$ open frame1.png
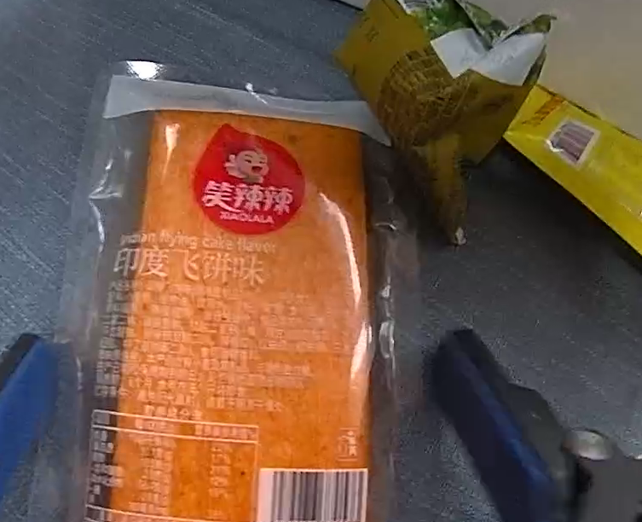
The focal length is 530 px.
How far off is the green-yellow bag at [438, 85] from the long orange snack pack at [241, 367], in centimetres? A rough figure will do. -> 7 centimeters
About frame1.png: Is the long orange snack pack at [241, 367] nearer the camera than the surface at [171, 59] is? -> yes
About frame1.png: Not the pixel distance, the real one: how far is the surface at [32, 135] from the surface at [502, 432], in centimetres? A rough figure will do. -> 14 centimeters
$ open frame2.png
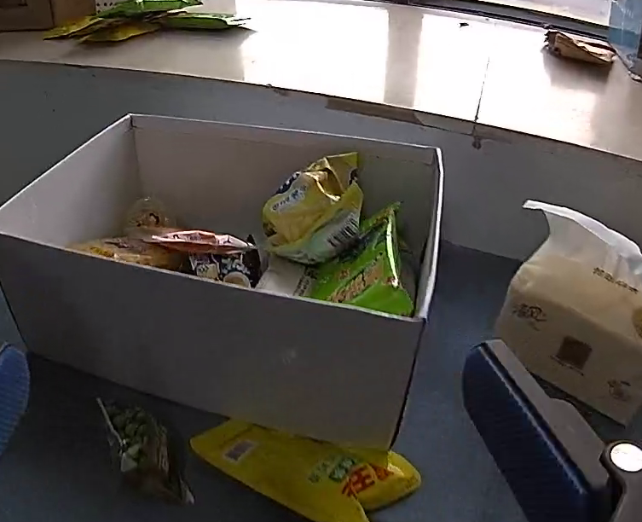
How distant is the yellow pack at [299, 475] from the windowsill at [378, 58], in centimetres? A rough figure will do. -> 47 centimeters
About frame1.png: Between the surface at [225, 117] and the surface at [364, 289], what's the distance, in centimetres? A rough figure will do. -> 5 centimeters
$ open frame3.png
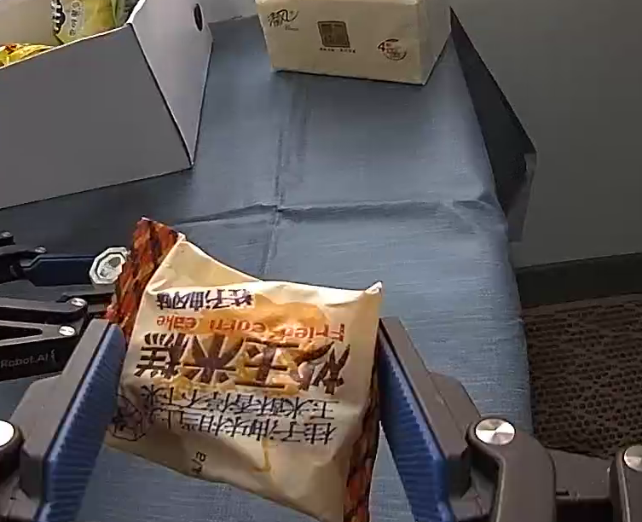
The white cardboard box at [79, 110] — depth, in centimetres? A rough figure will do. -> 31 centimeters
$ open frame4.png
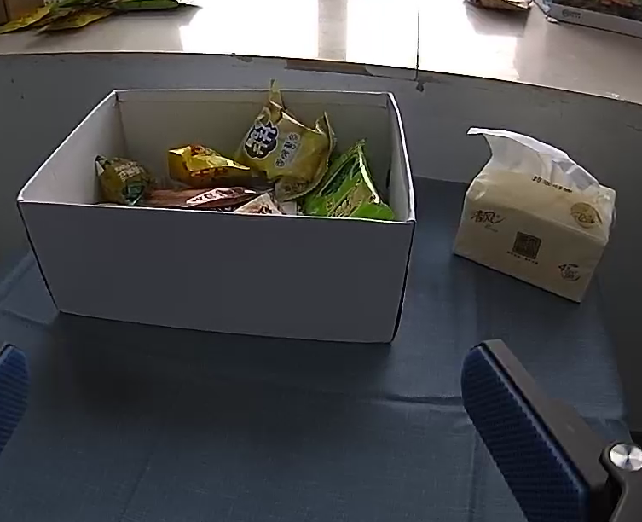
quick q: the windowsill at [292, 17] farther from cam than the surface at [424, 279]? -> yes
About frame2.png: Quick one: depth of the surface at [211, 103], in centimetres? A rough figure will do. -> 52 centimeters
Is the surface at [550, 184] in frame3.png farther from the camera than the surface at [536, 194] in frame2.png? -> yes
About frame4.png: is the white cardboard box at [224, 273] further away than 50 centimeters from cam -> no
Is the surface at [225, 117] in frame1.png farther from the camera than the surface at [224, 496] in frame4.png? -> no
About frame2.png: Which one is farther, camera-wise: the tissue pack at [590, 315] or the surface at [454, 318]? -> the surface at [454, 318]
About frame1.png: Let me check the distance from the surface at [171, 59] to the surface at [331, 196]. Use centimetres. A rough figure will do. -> 7 centimeters
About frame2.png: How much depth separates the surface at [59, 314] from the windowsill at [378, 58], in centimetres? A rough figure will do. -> 26 centimeters
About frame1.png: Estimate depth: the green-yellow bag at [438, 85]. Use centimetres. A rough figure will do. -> 11 centimeters
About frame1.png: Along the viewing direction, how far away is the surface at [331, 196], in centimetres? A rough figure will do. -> 12 centimeters
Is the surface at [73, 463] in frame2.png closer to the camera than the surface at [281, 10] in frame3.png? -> yes
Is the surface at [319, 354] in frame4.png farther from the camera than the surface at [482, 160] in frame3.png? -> yes
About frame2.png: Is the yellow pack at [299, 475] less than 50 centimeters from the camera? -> yes
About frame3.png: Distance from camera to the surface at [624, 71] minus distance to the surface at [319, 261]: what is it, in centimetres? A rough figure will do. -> 24 centimeters
